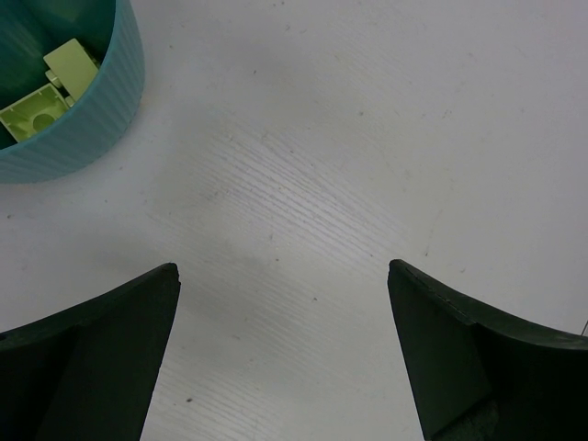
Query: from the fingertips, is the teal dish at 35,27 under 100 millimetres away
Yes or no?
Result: No.
